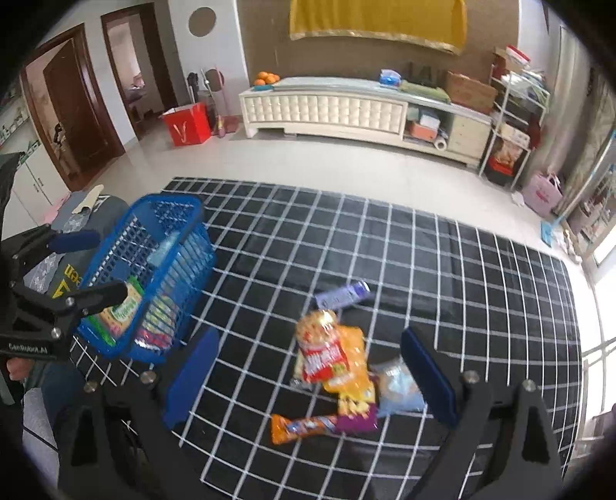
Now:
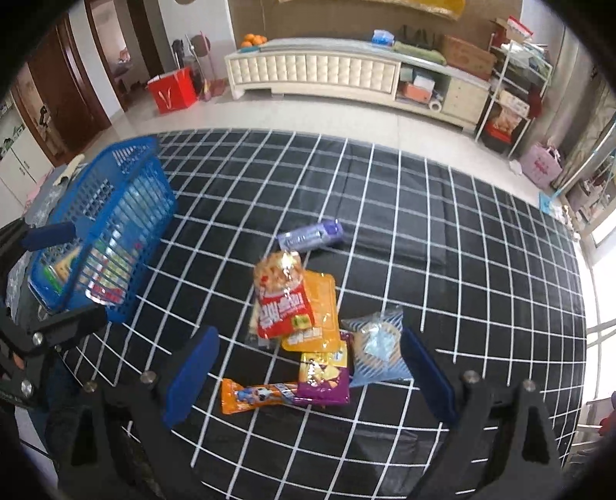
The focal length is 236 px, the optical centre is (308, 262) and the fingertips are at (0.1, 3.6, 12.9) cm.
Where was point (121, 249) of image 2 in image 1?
[171, 301]
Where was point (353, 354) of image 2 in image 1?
[379, 391]
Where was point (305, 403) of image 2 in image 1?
[340, 432]
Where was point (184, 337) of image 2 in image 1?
[233, 381]
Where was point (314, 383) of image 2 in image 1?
[351, 416]
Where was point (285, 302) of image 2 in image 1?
[327, 354]
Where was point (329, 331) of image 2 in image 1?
[360, 374]
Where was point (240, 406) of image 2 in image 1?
[289, 437]
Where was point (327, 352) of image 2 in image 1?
[359, 391]
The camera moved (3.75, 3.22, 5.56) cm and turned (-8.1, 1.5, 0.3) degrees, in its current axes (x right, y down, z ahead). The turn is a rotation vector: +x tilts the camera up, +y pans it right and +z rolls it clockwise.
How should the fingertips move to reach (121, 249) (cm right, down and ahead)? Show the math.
Same point in image 1: (171, 301)
Lens distortion: too large to triangulate
Depth ≈ 22.6 cm
Right of the camera ≈ -23.3 cm
Down from the camera ≈ -1.6 cm
Offset = (right, down, depth) − fingertips = (-23.3, -1.6, 22.6) − (0.1, 3.6, 12.9) = (-23.4, -5.2, 9.7) cm
Between the fingers? no
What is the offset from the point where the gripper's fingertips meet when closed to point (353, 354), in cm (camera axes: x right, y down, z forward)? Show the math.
Same point in image 1: (379, 391)
Lens distortion: too large to triangulate
Depth ≈ 22.3 cm
Right of the camera ≈ 4.6 cm
Down from the camera ≈ 9.4 cm
Offset = (right, down, depth) − fingertips = (4.6, 9.4, 22.3) − (0.1, 3.6, 12.9) = (4.5, 5.8, 9.4) cm
Between the fingers? no
